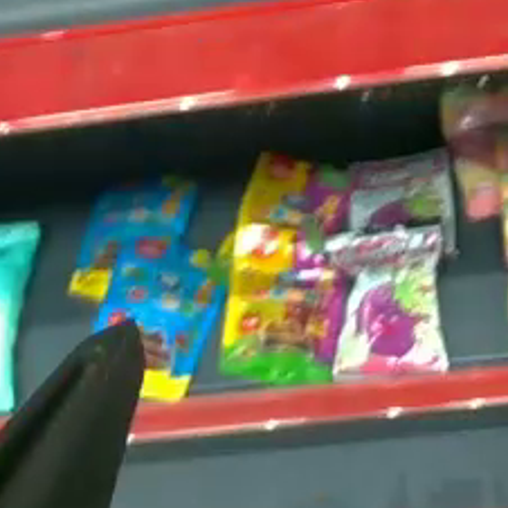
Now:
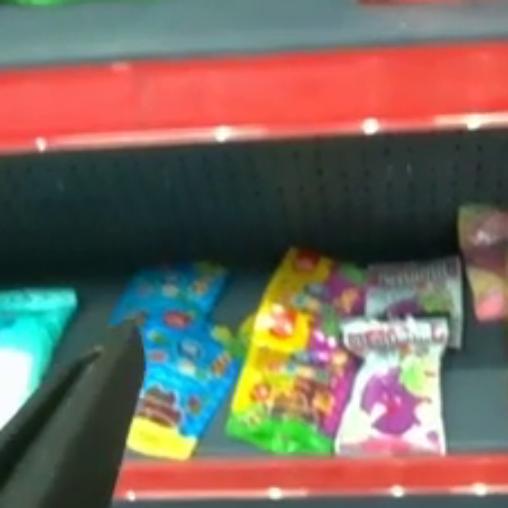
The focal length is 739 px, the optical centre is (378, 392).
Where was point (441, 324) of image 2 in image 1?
[433, 231]
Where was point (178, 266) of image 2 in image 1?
[145, 184]
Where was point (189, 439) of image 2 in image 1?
[182, 379]
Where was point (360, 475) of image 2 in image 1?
[359, 399]
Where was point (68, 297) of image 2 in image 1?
[31, 231]
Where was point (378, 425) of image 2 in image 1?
[377, 349]
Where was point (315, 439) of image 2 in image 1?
[312, 367]
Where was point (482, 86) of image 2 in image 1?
[477, 23]
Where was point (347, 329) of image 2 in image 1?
[333, 245]
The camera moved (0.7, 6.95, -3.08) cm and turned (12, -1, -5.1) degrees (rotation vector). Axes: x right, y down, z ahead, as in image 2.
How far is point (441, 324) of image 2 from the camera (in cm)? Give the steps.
Same point in image 1: (433, 231)
Lens distortion: small
Corrected for the turn = (433, 231) rotated by (-12, 1, 5.1) degrees = (452, 394)
Parallax in y = 394 - 324 = 70 px
Pixels from centre = 394 - 392 = 2 px
Depth = (focal length * move down - pixels from centre * move ahead) / parallax = (739 * 6.95 - 2 * (-3.08)) / 70 = (5136.05 - (-6.16)) / 70 = 5142.21 / 70 = 73.5 cm
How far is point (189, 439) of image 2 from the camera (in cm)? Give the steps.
Same point in image 1: (182, 379)
Lens distortion: small
Corrected for the turn = (182, 379) rotated by (-12, 1, 5.1) degrees = (188, 518)
Parallax in y = 518 - 439 = 79 px
Pixels from centre = 518 - 392 = 126 px
Depth = (focal length * move down - pixels from centre * move ahead) / parallax = (739 * 6.95 - 126 * (-3.08)) / 79 = (5136.05 - (-388.08)) / 79 = 5524.13 / 79 = 69.9 cm
